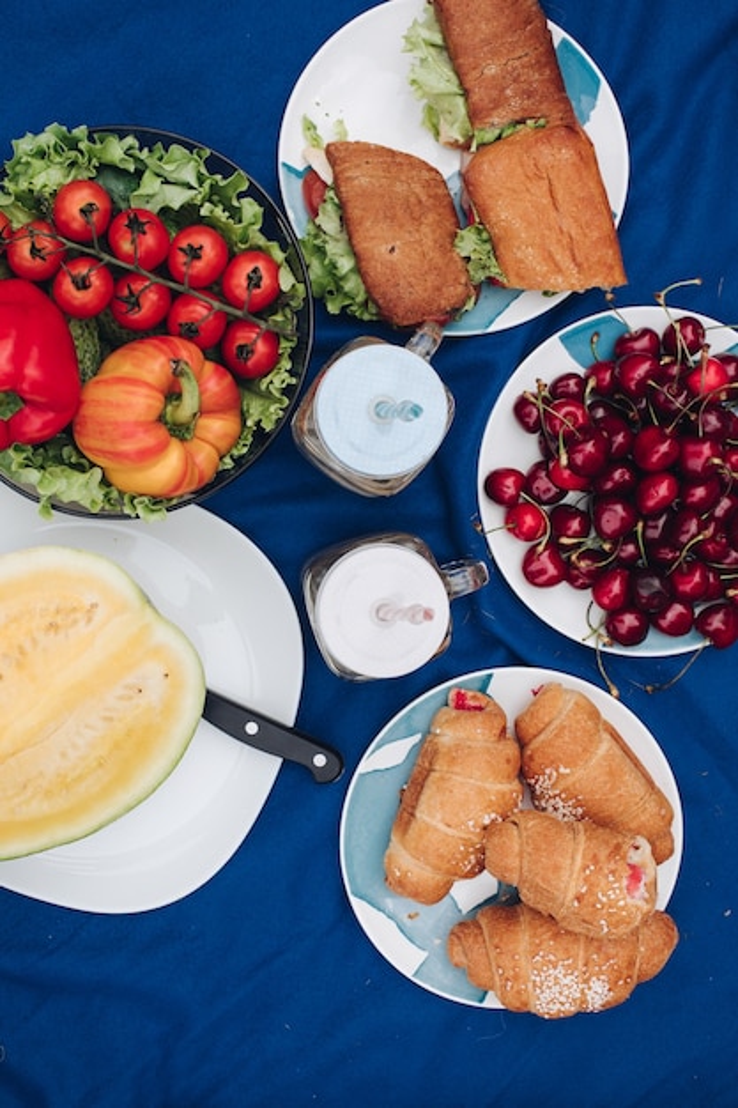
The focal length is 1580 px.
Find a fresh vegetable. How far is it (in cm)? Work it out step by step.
Location: (158, 416)
Edges: (78, 445), (236, 388)
Size in pixels = √((236 − 78)² + (445 − 388)²) = 168 px
Actual size ≈ 8.7 cm
Distance = focal length × actual size ÷ size in pixels = 1580 × 8.7 ÷ 168 = 81.8 cm
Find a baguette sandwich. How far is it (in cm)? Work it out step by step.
Location: (386, 239)
Edges: (342, 140), (423, 321)
Size in pixels = √((423 − 342)² + (321 − 140)²) = 198 px
Actual size ≈ 11.3 cm
Distance = focal length × actual size ÷ size in pixels = 1580 × 11.3 ÷ 198 = 90.2 cm
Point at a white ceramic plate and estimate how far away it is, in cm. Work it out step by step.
Location: (464, 900)
Edges: (361, 924), (591, 687)
Size in pixels = √((591 − 361)² + (924 − 687)²) = 330 px
Actual size ≈ 19.8 cm
Distance = focal length × actual size ÷ size in pixels = 1580 × 19.8 ÷ 330 = 94.8 cm
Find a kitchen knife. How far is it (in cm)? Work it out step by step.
Location: (273, 737)
Edges: (206, 703), (342, 772)
Size in pixels = √((342 − 206)² + (772 − 703)²) = 153 px
Actual size ≈ 8.9 cm
Distance = focal length × actual size ÷ size in pixels = 1580 × 8.9 ÷ 153 = 91.9 cm
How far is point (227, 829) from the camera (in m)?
0.938
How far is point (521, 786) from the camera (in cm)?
94.0
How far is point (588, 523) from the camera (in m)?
0.947
